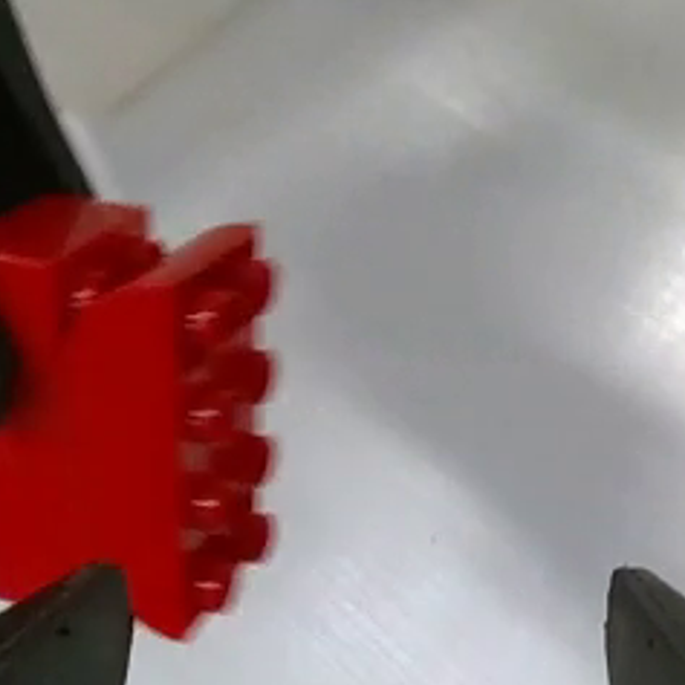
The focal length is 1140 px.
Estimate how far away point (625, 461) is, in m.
0.327
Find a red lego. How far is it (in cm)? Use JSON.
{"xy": [128, 461], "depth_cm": 17.4}
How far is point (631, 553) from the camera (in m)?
0.326
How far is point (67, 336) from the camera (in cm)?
16.8
